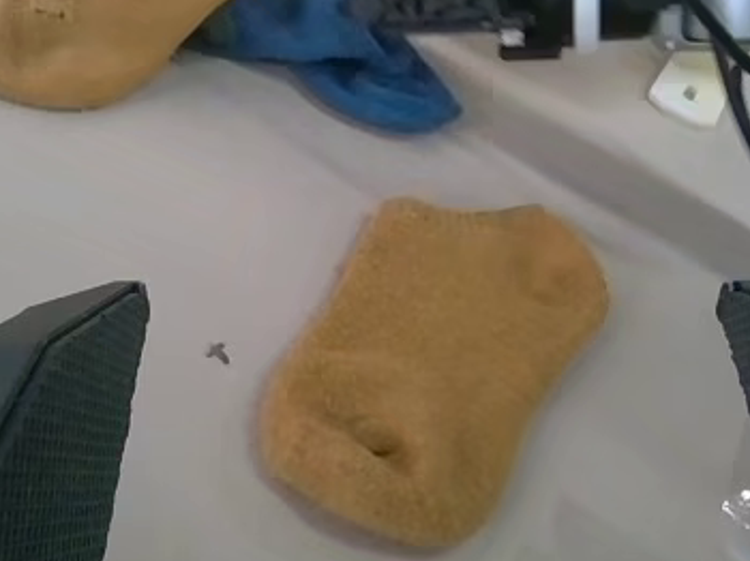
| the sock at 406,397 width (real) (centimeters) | 7.4 |
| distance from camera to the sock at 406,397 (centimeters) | 24.6 |
